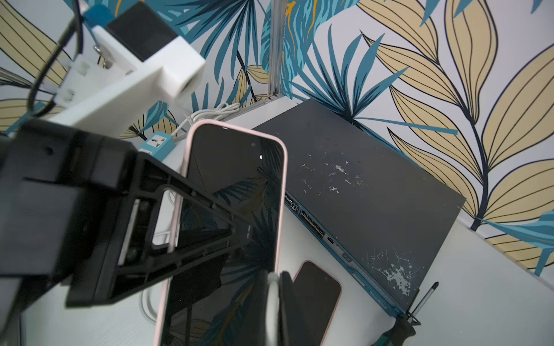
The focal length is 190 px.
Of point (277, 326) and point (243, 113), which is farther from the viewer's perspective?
point (243, 113)

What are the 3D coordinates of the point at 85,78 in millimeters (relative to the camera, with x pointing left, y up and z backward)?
(114, 52, -119)

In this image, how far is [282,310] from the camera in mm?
70

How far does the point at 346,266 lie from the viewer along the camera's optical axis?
0.35 m

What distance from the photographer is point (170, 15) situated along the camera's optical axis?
41.8 centimetres

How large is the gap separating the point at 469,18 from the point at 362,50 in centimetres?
17.9

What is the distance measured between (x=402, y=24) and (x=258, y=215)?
454 mm

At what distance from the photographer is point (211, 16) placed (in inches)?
18.56

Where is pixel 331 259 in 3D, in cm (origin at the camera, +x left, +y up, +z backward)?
(-11.1, -15.6, -36.2)

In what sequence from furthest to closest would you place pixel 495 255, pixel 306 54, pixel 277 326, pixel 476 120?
1. pixel 306 54
2. pixel 495 255
3. pixel 476 120
4. pixel 277 326

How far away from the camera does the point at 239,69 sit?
0.61 meters

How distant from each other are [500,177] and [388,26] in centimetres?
34.5

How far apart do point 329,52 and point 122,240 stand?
57.7cm

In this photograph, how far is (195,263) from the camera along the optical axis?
10.4cm

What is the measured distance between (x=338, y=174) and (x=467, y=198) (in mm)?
280

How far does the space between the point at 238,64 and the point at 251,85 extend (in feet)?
0.29

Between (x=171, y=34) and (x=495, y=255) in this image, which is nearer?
(x=171, y=34)

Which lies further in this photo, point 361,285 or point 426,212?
point 426,212

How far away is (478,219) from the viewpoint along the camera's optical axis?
42.0 centimetres

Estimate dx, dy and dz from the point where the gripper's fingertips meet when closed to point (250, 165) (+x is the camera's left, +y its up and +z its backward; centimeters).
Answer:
(1.7, 5.4, -5.4)

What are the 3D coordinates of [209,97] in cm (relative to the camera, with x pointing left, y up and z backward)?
(19.3, 20.8, -59.5)

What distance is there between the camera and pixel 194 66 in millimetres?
118

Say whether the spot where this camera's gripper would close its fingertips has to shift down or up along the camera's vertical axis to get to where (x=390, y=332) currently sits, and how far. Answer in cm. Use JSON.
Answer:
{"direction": "down", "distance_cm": 16.5}

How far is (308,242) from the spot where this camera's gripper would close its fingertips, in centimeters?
30.4

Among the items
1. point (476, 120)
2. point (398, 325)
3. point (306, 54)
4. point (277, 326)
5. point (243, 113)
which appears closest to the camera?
point (277, 326)

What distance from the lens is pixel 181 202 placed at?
0.11 m

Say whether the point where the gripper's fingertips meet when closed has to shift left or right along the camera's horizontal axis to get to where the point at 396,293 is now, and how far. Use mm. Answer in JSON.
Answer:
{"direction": "right", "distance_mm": 187}
